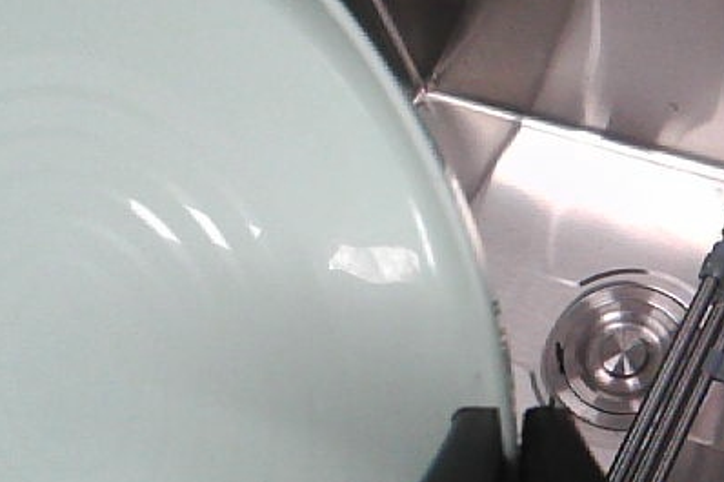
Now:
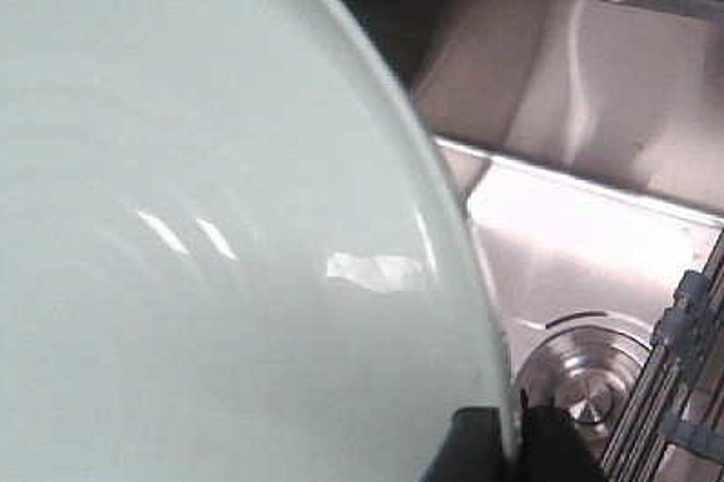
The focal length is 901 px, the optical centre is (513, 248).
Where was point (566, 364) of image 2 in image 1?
[602, 319]
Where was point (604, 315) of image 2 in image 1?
[639, 272]
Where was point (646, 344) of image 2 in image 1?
[682, 296]
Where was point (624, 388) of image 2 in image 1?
[659, 341]
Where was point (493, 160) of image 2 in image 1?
[523, 124]
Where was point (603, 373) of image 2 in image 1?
[637, 328]
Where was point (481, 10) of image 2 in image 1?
out of view
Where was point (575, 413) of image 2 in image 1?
[609, 366]
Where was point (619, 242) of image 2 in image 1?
[652, 203]
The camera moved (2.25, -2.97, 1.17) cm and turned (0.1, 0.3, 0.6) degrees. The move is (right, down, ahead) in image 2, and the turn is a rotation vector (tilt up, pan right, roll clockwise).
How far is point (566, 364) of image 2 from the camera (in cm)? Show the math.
In image 1: (602, 319)
Lens distortion: small
With the camera's turn undone = (602, 319) rotated by (-0.1, -0.3, -0.6) degrees = (598, 320)
Shift in y = 320 - 364 = -44 px
Pixels from centre = 320 - 248 = 72 px
Depth = (focal length * move down - pixels from centre * move ahead) / shift = (901 * (-2.97) - 72 * 1.17) / (-44) = (-2675.97 - 84.24) / (-44) = -2760.21 / (-44) = 62.7 cm
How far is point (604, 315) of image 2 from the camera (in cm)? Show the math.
In image 1: (639, 272)
Lens distortion: small
With the camera's turn undone = (639, 272) rotated by (-0.1, -0.3, -0.6) degrees = (634, 272)
Shift in y = 272 - 315 = -43 px
Pixels from centre = 272 - 248 = 24 px
Depth = (focal length * move down - pixels from centre * move ahead) / shift = (901 * (-2.97) - 24 * 1.17) / (-43) = (-2675.97 - 28.08) / (-43) = -2704.05 / (-43) = 62.9 cm
